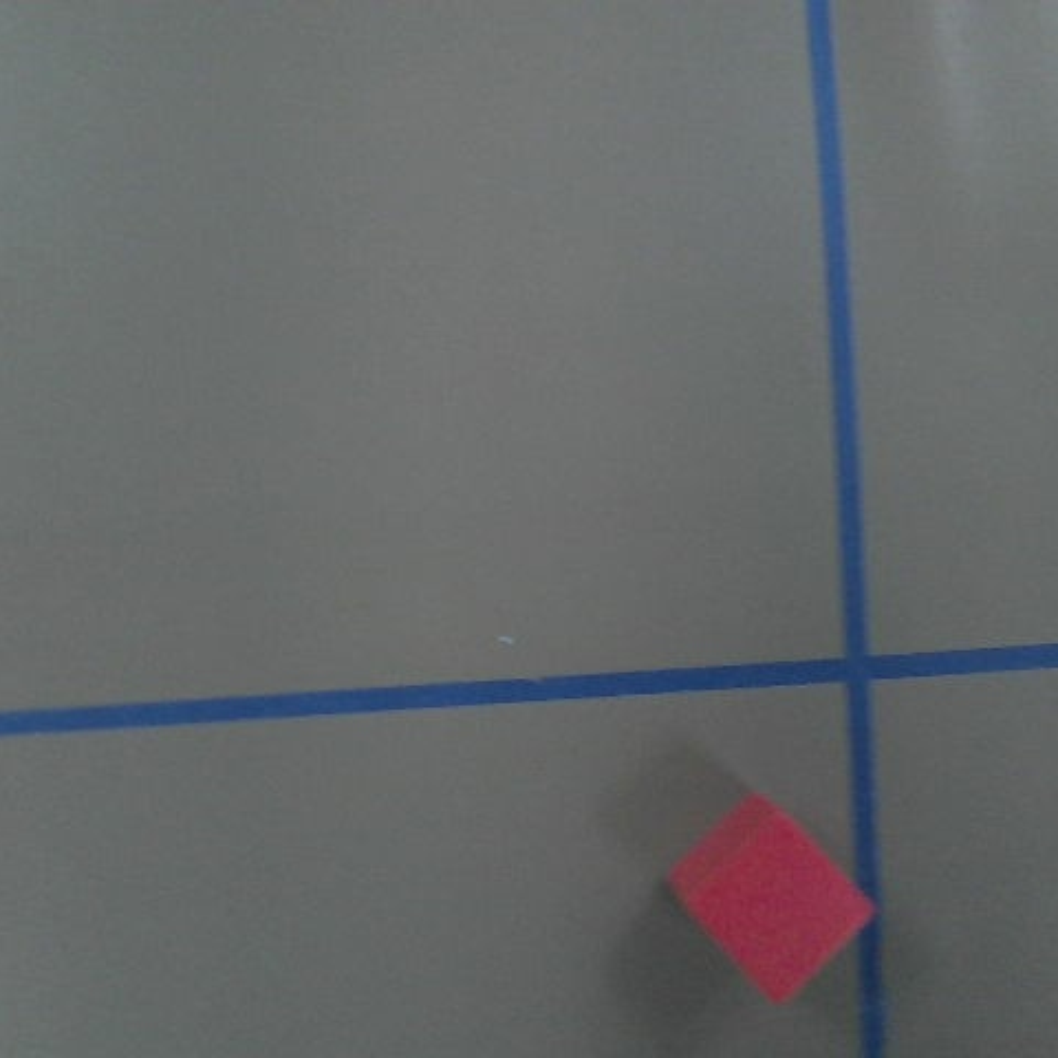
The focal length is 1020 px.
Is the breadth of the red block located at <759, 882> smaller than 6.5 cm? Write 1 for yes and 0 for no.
1
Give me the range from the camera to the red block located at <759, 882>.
36.9 cm
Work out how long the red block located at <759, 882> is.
6.9 cm
